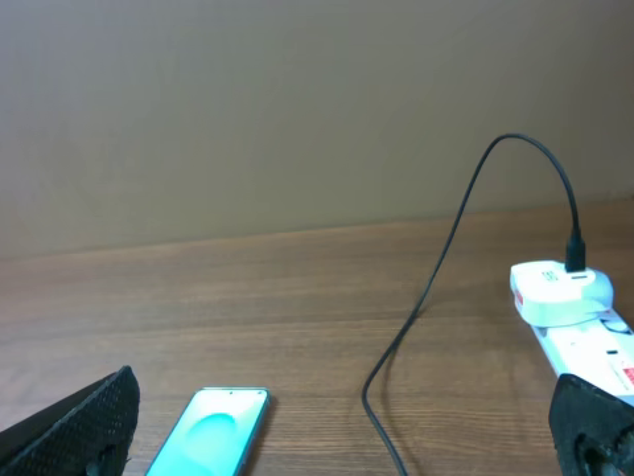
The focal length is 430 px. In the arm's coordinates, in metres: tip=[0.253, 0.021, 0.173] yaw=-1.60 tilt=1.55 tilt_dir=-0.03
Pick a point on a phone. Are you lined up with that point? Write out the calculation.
Phone: pixel (209, 442)
Where the gripper would land if lowered vertically: below the image
Error right in the image ≈ -0.126 m
Error up in the image ≈ 0.144 m
Image right, in the arm's axes = (cos(yaw), sin(yaw)) = (cos(-1.60), sin(-1.60)) = (-0.029, -1.000)
Image up, in the arm's axes = (-sin(yaw), cos(yaw)) = (1.000, -0.029)
Move = error right × image right + error up × image up = -0.126 × (-0.029, -1.000) + 0.144 × (1.000, -0.029) = (0.148, 0.122) m
Goal = tip + move = (0.253, 0.021) + (0.148, 0.122) = (0.401, 0.143) m
Distance to move = √(0.148² + 0.122²) = 0.192 m
Lined up (within 0.02 m)? 0.192 ≥ 0.02, so no
